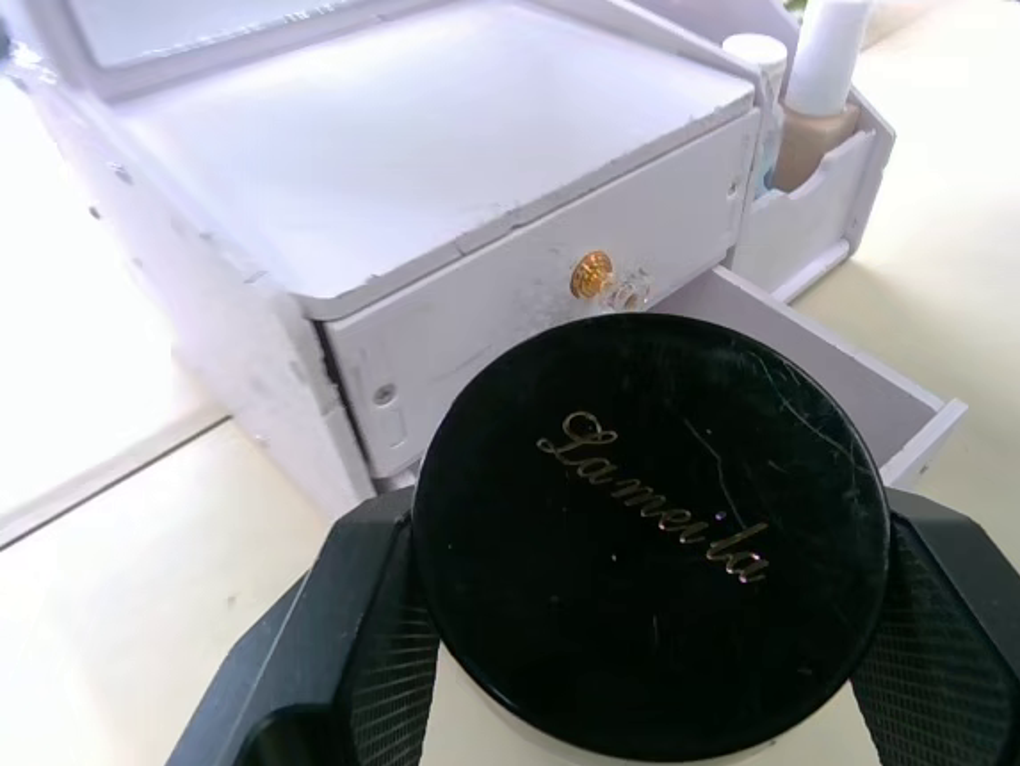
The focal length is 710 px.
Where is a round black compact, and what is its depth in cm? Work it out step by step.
Position in the image: (650, 524)
Edge pixels: (413, 537), (889, 537)
Size in pixels = 889 − 413 = 476 px
Actual size ≈ 5.0 cm
Depth = focal length × actual size / size in pixels = 710 × 5.0 / 476 = 7.5 cm
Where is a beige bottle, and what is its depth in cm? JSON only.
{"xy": [821, 120], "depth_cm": 27.8}
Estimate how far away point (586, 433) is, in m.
0.08
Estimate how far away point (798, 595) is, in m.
0.07
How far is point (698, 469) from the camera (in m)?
0.08
